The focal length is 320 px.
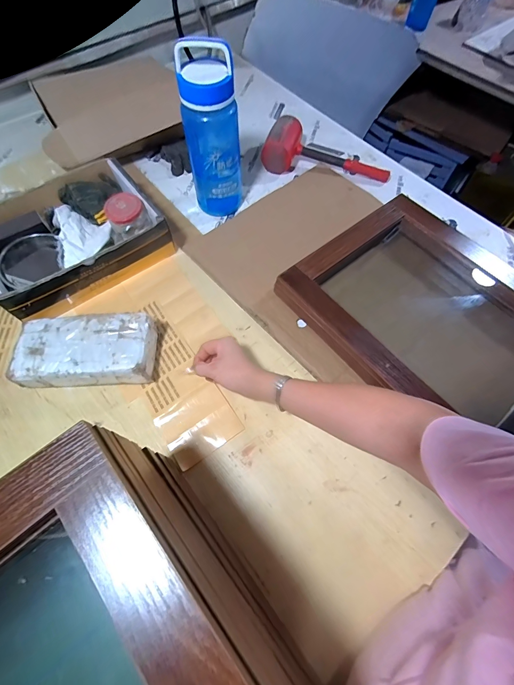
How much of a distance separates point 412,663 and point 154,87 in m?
1.156

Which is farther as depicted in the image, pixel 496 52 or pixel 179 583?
pixel 496 52

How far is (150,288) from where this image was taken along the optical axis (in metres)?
0.614

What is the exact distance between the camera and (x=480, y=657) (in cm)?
20.9

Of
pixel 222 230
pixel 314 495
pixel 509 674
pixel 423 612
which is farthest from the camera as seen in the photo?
pixel 222 230

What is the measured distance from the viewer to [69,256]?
0.538 m

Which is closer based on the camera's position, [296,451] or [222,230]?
[296,451]

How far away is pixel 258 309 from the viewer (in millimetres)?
609

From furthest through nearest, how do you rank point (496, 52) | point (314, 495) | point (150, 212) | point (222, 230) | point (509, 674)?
point (496, 52), point (222, 230), point (150, 212), point (314, 495), point (509, 674)

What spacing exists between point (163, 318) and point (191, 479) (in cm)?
28.4

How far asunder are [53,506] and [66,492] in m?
0.013

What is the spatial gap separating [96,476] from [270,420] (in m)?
0.298

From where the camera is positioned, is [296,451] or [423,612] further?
[296,451]

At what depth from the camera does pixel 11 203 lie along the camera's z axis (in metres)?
0.587

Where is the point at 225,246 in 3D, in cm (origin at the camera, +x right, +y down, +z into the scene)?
(-6.9, -21.1, 69.2)

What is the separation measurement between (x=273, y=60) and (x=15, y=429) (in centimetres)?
128.1

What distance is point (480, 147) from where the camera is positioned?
1294mm

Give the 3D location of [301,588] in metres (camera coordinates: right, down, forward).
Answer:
(0.057, 0.317, 0.406)

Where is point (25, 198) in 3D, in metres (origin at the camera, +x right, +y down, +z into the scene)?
(-0.437, -0.271, 0.595)

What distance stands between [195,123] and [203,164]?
0.244 ft

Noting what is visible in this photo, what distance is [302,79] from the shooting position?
111.5 cm

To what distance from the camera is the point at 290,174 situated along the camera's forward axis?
2.585ft

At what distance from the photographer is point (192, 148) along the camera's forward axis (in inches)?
23.98
